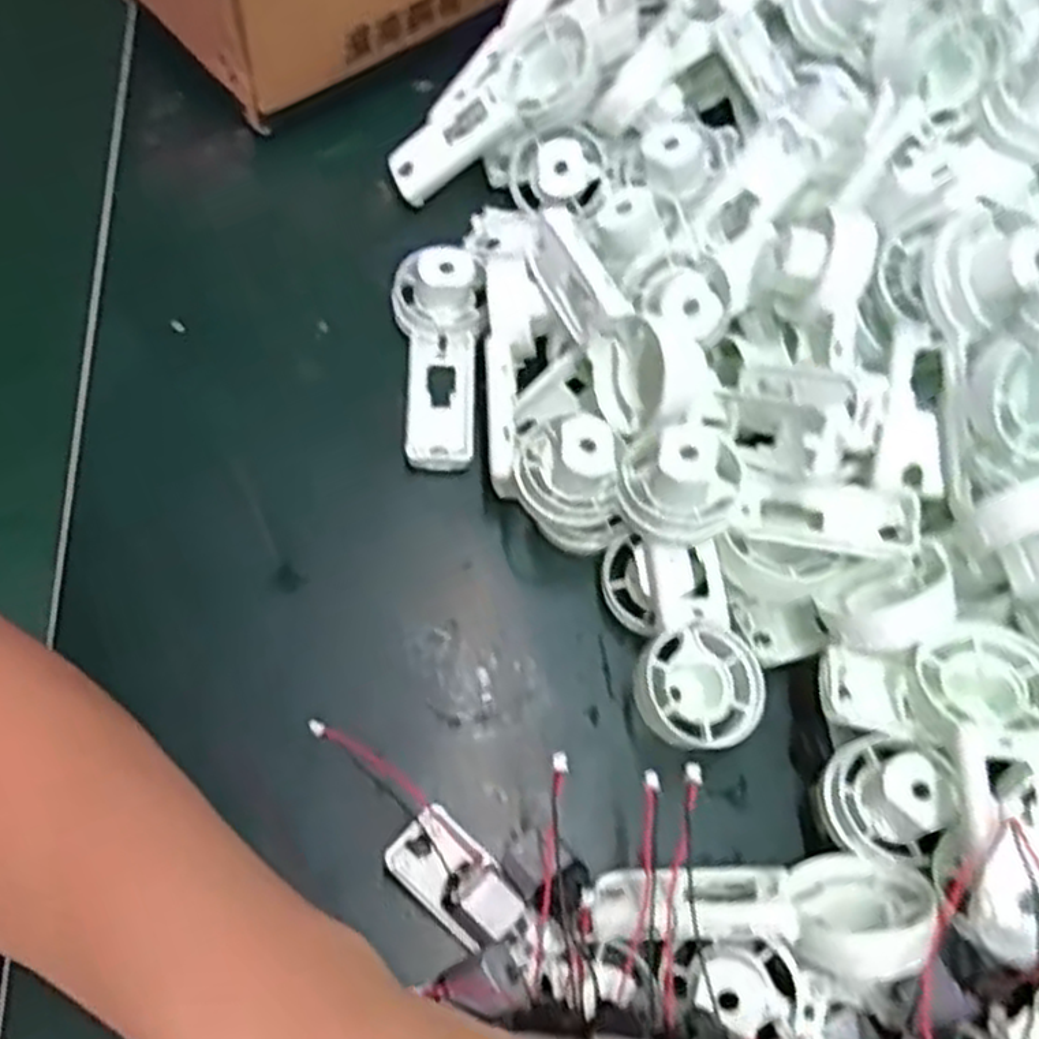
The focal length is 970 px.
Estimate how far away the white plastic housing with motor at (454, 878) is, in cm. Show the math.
Edge pixels: (408, 825), (518, 935)
Actual span ≈ 4.8 cm
Span in pixels = √((518 - 408)² + (935 - 825)²) = 156 px
Depth = focal length · actual span / span in pixels = 970 · 4.8 / 156 = 29.8 cm
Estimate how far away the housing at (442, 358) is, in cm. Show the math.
Edge pixels: (432, 246), (447, 471)
Actual span ≈ 8.7 cm
Span in pixels = √((447 - 432)² + (471 - 246)²) = 225 px
Depth = focal length · actual span / span in pixels = 970 · 8.7 / 225 = 37.5 cm
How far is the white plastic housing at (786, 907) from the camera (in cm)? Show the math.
Edge pixels: (591, 896), (932, 928)
Actual span ≈ 9.8 cm
Span in pixels = √((932 - 591)² + (928 - 896)²) = 342 px
Depth = focal length · actual span / span in pixels = 970 · 9.8 / 342 = 27.8 cm
